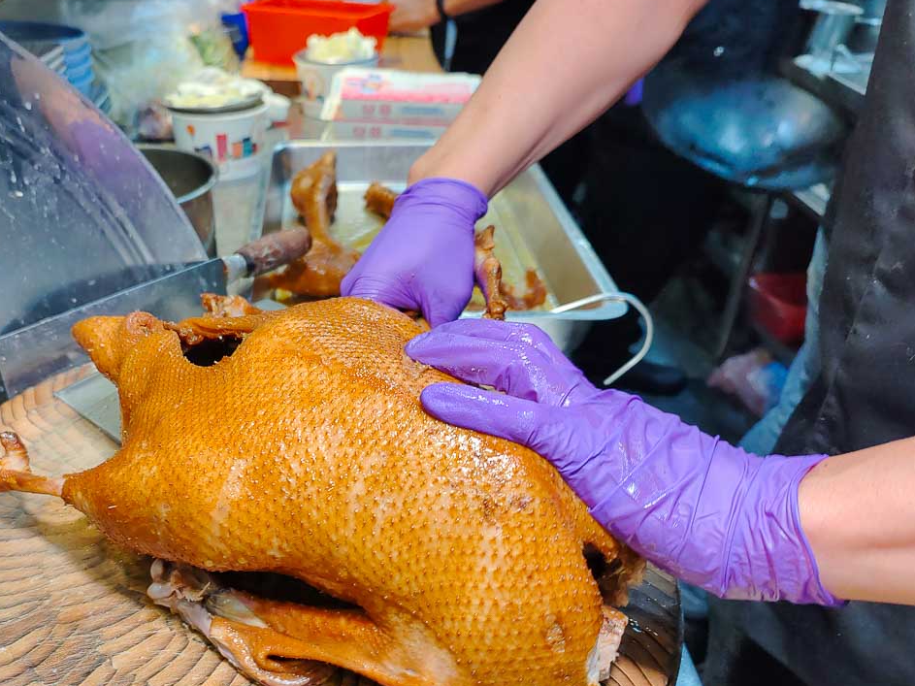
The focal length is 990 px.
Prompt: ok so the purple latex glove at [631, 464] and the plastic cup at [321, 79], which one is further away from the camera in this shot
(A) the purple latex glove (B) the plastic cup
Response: B

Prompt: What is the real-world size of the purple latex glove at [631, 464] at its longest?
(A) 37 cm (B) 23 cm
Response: B

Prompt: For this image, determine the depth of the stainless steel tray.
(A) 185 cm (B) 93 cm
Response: B

